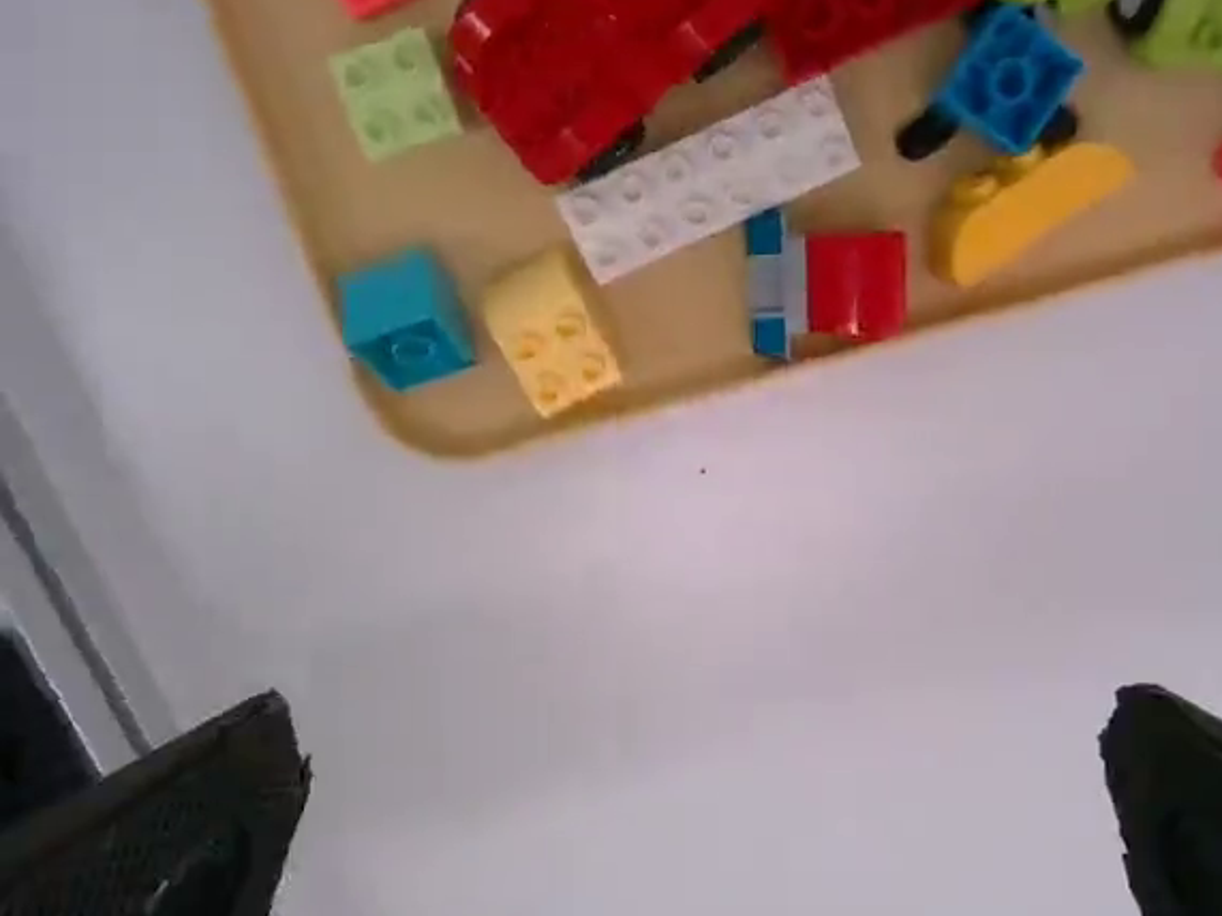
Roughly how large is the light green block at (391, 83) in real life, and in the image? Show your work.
Physical size ≈ 3.3 cm
Opposite edges: (377, 44), (414, 146)
Size in the image = √((414 - 377)² + (146 - 44)²) = 109 px
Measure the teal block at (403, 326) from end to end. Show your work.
Physical size ≈ 4.3 cm
Opposite edges: (383, 264), (423, 384)
Size in the image = √((423 - 383)² + (384 - 264)²) = 126 px
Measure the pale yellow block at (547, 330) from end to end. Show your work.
Physical size ≈ 5.1 cm
Opposite edges: (517, 268), (581, 401)
Size in the image = √((581 - 517)² + (401 - 268)²) = 148 px
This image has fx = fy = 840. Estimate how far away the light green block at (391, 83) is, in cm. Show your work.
Depth = focal length × physical size / size in the image = 840 × 3.3 / 109 = 25.4 cm
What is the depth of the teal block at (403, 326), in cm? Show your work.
Depth = focal length × physical size / size in the image = 840 × 4.3 / 126 = 28.7 cm
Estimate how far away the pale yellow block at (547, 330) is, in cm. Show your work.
Depth = focal length × physical size / size in the image = 840 × 5.1 / 148 = 28.9 cm
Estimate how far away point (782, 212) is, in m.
0.293
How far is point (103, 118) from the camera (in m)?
0.283
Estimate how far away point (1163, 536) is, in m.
0.331
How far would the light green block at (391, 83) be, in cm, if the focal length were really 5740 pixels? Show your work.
Depth = focal length × physical size / size in the image = 5740 × 3.3 / 109 = 173.8 cm
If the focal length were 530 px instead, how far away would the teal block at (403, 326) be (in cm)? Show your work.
Depth = focal length × physical size / size in the image = 530 × 4.3 / 126 = 18.1 cm
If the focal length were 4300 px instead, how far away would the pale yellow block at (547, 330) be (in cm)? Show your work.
Depth = focal length × physical size / size in the image = 4300 × 5.1 / 148 = 148.2 cm
